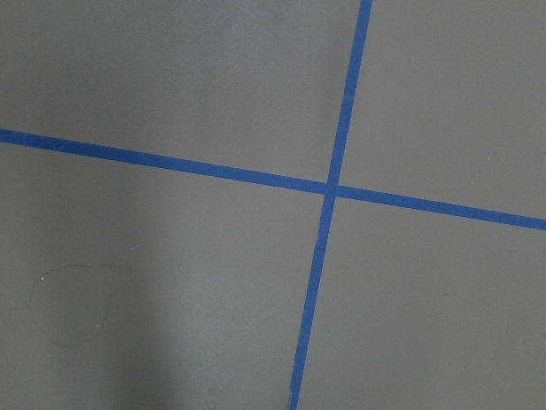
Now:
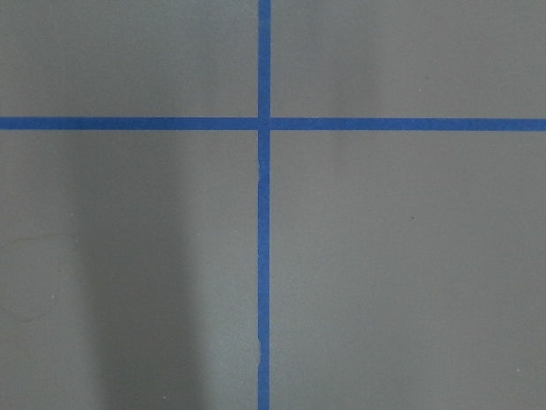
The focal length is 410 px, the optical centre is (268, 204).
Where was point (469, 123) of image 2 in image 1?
[508, 217]
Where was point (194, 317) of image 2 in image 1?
[233, 361]
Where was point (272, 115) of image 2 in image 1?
[340, 183]
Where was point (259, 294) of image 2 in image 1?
[297, 347]
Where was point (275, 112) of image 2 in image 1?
[343, 181]
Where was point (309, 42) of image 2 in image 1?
[384, 122]
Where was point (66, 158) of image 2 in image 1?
[136, 193]
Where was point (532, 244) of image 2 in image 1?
[540, 330]
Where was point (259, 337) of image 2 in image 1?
[290, 387]
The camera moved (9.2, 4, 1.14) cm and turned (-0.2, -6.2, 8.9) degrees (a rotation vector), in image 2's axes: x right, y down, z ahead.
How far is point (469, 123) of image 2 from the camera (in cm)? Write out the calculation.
Same point in image 1: (508, 217)
Lens distortion: small
Without the rotation = (508, 217) rotated by (0.2, 6.2, -8.9) degrees = (571, 173)
Shift in x = 571 - 469 = 102 px
Pixels from centre = 571 - 268 = 303 px
Depth = (focal length * move right - pixels from centre * move ahead) / shift = (410 * 9.2 - 303 * 1.14) / 102 = (3772 - 345.42) / 102 = 3426.58 / 102 = 33.6 cm
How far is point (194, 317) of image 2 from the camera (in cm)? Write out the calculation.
Same point in image 1: (233, 361)
Lens distortion: small
Without the rotation = (233, 361) rotated by (0.2, 6.2, -8.9) degrees = (302, 359)
Shift in x = 302 - 194 = 108 px
Pixels from centre = 302 - 268 = 34 px
Depth = (focal length * move right - pixels from centre * move ahead) / shift = (410 * 9.2 - 34 * 1.14) / 108 = (3772 - 38.76) / 108 = 3733.24 / 108 = 34.6 cm
